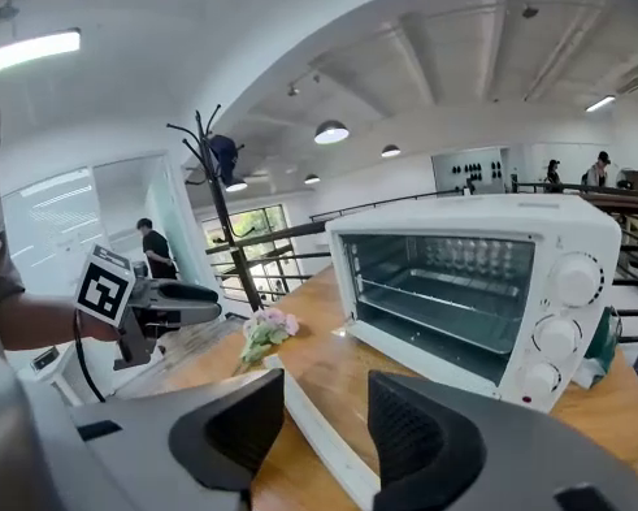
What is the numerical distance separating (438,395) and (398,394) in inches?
0.61

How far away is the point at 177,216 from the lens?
2182 millimetres

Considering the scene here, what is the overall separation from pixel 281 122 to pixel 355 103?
5.851 feet

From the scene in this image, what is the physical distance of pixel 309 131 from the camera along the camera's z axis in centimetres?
484.7

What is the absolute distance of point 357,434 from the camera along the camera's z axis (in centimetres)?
20.6

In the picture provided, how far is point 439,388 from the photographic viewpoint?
5.7 centimetres

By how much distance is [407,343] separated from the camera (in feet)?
1.062

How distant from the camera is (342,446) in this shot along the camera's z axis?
15.4 centimetres

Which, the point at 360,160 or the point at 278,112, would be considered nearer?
the point at 278,112

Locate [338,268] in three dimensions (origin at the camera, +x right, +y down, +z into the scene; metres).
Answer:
(0.041, 0.027, 0.413)

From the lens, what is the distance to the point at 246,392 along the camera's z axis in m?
0.065

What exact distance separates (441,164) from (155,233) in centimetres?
738.0

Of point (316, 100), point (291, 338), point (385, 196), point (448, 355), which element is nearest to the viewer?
point (448, 355)

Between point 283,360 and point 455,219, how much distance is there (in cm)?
42.2

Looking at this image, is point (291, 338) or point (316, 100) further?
point (316, 100)

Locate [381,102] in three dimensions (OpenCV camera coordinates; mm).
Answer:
(1510, -3883, 4201)

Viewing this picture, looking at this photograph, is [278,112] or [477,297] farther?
[278,112]

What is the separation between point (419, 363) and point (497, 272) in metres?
0.273

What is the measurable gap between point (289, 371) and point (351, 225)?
12.62 inches

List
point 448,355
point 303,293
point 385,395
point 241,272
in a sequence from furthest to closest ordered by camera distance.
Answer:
point 241,272, point 303,293, point 448,355, point 385,395

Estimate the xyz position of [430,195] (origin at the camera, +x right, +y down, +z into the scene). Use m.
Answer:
(3.458, -1.936, 5.568)

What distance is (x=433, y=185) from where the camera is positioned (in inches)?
217.82

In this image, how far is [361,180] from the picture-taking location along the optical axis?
21.095 ft
